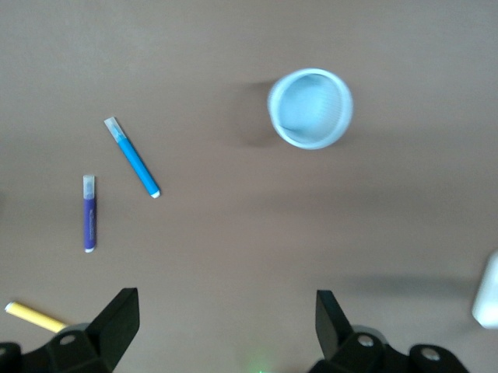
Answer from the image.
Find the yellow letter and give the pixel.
I can't see the yellow letter here.
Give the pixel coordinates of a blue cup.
column 310, row 109
